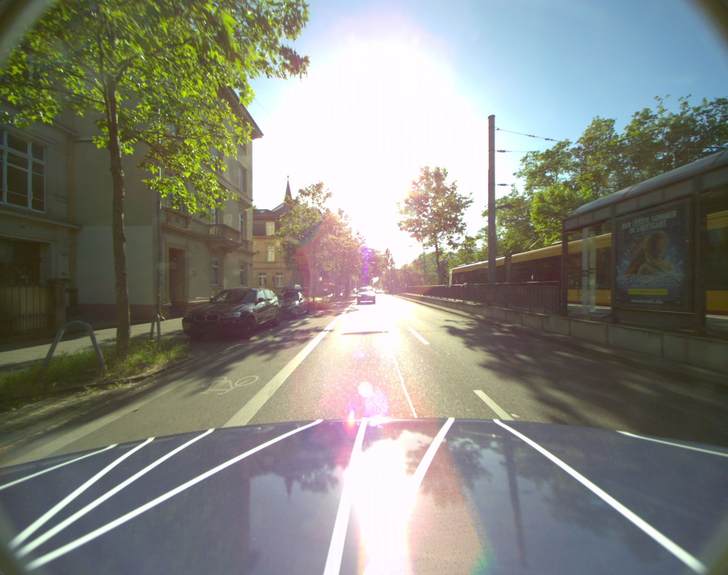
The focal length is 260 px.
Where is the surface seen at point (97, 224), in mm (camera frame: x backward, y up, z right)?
(-11580, 2980, -12154)

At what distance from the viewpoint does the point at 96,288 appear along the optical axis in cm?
1160

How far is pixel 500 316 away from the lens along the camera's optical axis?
9.67 metres

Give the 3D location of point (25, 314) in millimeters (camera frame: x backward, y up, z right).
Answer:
(-7496, -690, -9953)

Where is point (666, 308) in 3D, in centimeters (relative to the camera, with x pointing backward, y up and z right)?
(-439, -31, 517)

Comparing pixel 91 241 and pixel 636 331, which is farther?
pixel 91 241

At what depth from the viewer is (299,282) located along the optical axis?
3705 centimetres

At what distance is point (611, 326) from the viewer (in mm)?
5306

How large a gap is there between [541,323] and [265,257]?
107 feet

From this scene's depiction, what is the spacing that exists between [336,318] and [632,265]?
11.6 metres

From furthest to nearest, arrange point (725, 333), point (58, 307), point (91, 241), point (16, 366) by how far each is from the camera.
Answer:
1. point (91, 241)
2. point (58, 307)
3. point (16, 366)
4. point (725, 333)

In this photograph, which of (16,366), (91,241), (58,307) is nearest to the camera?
(16,366)

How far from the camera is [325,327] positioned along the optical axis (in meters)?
11.2

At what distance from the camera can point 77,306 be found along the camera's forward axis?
38.3 feet

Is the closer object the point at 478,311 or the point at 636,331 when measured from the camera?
the point at 636,331

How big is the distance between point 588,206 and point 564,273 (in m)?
1.70

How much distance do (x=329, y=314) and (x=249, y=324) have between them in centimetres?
890

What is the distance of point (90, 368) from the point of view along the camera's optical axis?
182 inches

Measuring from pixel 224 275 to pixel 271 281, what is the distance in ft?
54.9

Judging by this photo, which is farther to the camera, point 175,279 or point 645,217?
point 175,279

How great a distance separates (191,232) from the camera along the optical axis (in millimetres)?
14014

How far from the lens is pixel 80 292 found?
11.7 meters

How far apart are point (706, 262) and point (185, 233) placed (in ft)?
57.7
